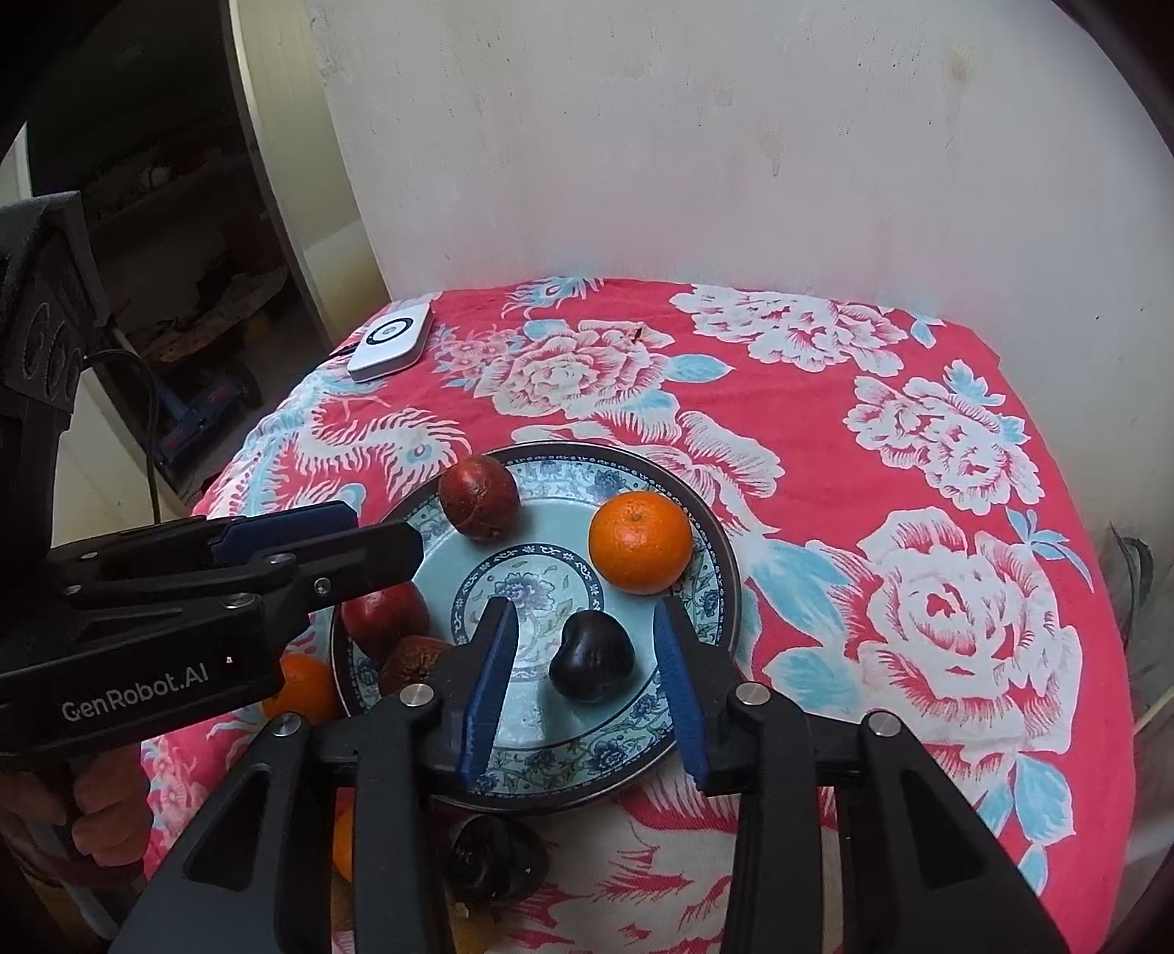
How far would I have to move to get from the wrinkled brownish fruit near <414, 657> to the dark red fruit near <481, 500> in a straight line? Answer in m. Reply in plain English.
My estimate is 0.064 meters.
Which is closer: the blue-patterned plate, the wrinkled brownish fruit near <414, 657>? Reply in plain English.
The wrinkled brownish fruit, I think.
How wide is the dark red fruit near <481, 500> where the fingers would close on it? Answer in m. Reply in plain English.
About 0.030 meters across.
